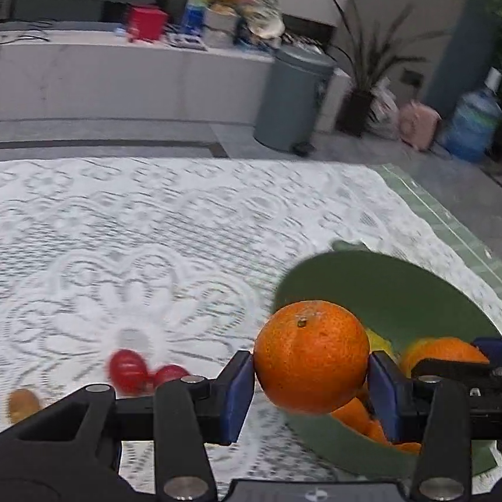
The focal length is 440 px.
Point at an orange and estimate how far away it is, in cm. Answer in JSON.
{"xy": [311, 348], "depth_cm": 14.0}
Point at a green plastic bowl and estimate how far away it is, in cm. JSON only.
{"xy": [402, 301], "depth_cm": 39.1}
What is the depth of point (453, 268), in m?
0.569
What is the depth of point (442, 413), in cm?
8.6
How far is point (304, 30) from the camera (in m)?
1.931
